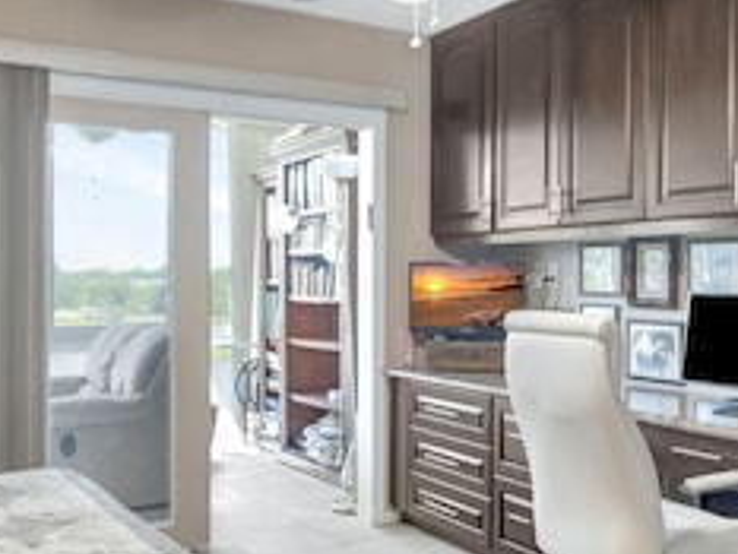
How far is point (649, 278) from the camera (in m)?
3.971
